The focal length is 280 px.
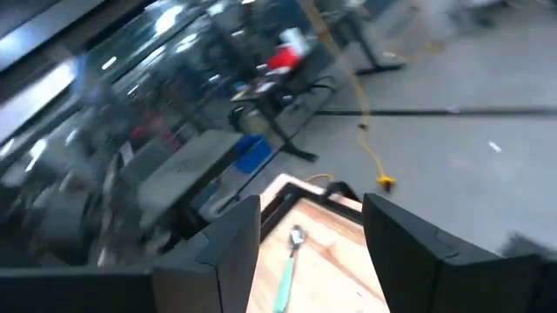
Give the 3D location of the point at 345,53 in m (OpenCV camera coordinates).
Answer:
(0.881, -1.481, 4.044)

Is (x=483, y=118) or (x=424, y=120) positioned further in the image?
(x=424, y=120)

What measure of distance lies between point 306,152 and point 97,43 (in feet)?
8.37

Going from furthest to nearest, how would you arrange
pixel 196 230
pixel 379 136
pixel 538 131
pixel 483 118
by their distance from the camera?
pixel 379 136 → pixel 483 118 → pixel 538 131 → pixel 196 230

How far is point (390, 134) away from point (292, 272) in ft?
6.24

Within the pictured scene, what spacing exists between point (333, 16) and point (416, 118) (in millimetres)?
1602

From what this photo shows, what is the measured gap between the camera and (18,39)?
265.2 centimetres

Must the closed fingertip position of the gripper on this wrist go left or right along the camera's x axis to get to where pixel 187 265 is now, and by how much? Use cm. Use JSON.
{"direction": "left", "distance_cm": 3.0}

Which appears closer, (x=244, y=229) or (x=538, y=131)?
(x=244, y=229)

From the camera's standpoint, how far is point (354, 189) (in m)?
2.02

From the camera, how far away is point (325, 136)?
9.521ft

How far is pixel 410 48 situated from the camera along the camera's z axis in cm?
315.9

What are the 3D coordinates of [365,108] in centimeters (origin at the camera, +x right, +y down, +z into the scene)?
(81.9, -48.3, 281.2)

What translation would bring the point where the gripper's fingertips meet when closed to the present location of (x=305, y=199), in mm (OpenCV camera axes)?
(46, 93, 635)

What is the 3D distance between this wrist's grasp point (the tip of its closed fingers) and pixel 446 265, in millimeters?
56

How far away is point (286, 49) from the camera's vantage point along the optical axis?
242.1 centimetres

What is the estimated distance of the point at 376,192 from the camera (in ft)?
6.09

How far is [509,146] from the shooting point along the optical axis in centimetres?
149.9

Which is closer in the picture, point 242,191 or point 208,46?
point 242,191

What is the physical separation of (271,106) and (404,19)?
7.235 ft

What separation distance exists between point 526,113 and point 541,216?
722 mm

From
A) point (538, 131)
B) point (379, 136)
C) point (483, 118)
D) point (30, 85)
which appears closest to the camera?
point (538, 131)

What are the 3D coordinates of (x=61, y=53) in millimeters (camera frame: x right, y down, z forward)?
(-2273, -1057, 2862)

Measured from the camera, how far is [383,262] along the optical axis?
0.281 feet

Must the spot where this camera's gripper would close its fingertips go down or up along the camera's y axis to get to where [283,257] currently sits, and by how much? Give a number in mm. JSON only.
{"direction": "down", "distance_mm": 208}

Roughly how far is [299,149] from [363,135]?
2.348 feet

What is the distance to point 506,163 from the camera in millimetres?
1436
